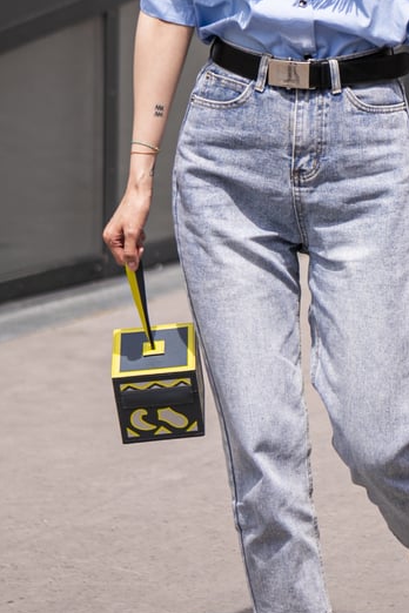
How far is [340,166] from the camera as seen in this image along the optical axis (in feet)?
11.2

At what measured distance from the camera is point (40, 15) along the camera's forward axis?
6774 mm

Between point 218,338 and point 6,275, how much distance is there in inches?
140

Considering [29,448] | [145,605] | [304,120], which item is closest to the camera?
[304,120]

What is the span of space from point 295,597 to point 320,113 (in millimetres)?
893

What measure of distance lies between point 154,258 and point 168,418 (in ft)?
13.0

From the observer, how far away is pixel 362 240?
346cm

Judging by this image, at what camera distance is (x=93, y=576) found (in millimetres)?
4487

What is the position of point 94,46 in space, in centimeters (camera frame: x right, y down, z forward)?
(-41, -97, 706)

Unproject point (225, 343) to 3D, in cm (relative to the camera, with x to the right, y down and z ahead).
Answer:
(4, 7, 347)

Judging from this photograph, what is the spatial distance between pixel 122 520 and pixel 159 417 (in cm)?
123

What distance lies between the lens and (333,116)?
341cm

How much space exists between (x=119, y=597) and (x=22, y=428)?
4.36ft

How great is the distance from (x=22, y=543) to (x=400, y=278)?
1.59 m

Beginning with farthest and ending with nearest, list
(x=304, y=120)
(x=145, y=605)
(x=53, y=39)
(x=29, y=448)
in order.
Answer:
(x=53, y=39), (x=29, y=448), (x=145, y=605), (x=304, y=120)

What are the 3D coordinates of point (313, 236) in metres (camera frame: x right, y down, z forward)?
(0.20, -0.13, 3.51)

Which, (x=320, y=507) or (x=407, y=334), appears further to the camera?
(x=320, y=507)

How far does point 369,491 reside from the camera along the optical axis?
3613 millimetres

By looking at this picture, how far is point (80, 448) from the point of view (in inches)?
214

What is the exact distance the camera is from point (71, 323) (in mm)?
6755

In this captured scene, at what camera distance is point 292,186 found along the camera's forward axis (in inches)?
135

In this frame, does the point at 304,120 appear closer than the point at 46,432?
Yes
